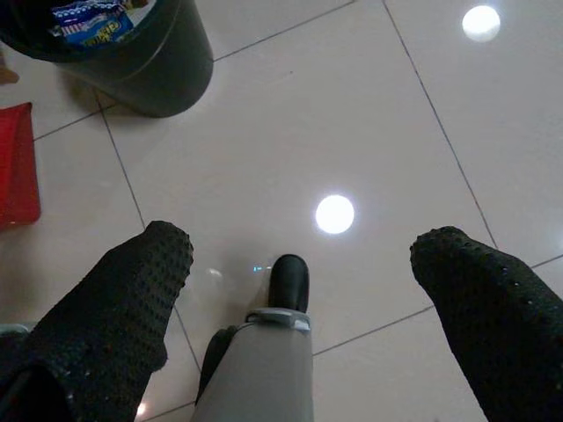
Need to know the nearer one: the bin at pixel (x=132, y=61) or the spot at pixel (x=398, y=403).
the bin at pixel (x=132, y=61)

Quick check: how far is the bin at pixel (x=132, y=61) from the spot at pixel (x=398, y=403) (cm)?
about 64.9 cm

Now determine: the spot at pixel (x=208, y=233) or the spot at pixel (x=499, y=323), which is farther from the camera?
the spot at pixel (x=208, y=233)

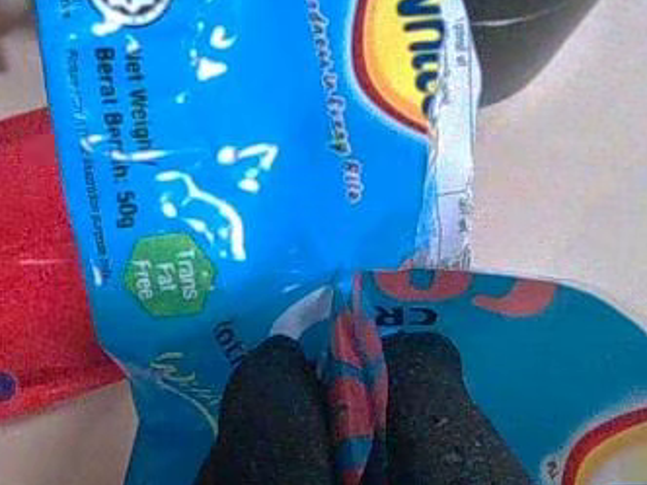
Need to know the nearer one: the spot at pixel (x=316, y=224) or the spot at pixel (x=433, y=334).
the spot at pixel (x=433, y=334)

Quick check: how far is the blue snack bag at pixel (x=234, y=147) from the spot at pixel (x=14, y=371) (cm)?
about 55.3 cm

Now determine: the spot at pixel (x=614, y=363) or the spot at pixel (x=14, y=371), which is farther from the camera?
the spot at pixel (x=14, y=371)

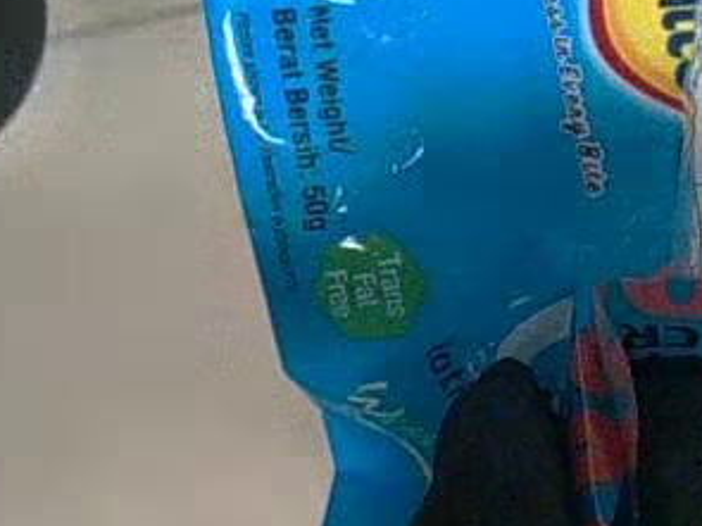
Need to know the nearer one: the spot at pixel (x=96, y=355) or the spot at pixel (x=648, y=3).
the spot at pixel (x=648, y=3)

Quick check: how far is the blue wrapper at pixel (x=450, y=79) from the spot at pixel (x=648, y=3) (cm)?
about 2.3 cm

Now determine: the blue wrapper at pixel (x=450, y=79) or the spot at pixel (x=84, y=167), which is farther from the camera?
the spot at pixel (x=84, y=167)

